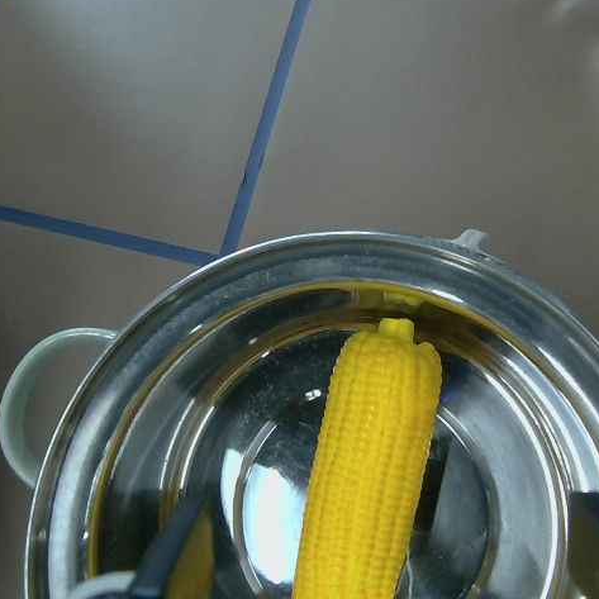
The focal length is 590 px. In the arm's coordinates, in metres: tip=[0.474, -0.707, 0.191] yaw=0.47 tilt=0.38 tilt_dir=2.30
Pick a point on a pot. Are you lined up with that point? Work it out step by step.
Pot: pixel (203, 397)
Going straight down, the gripper lands at: (394, 488)
Offset right in the picture ≈ -0.085 m
Offset up in the picture ≈ 0.041 m
Picture right, in the arm's axes = (cos(yaw), sin(yaw)) = (cos(0.47), sin(0.47)) = (0.892, 0.453)
Picture up, in the arm's axes = (-sin(yaw), cos(yaw)) = (-0.453, 0.892)
Move = offset right × picture right + offset up × picture up = -0.085 × (0.892, 0.453) + 0.041 × (-0.453, 0.892) = (-0.094, -0.002) m
Goal = tip + move = (0.474, -0.707) + (-0.094, -0.002) = (0.380, -0.709) m
Length of the move = √((-0.094)² + (-0.002)²) = 0.094 m
Lined up (within 0.02 m)? 0.094 ≥ 0.02, so no
